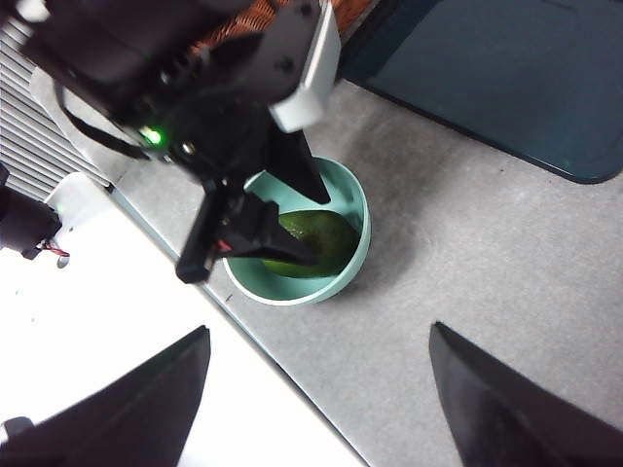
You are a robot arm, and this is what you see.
TCP to the tray @ (505,78) along tool axis: 27 centimeters
the avocado @ (311,240) depth along approach from the jaw tips: 19 centimeters
up-down alignment to the tray @ (505,78), tool frame: up by 6 centimeters
fingertips to the bowl @ (352,209): 23 centimeters
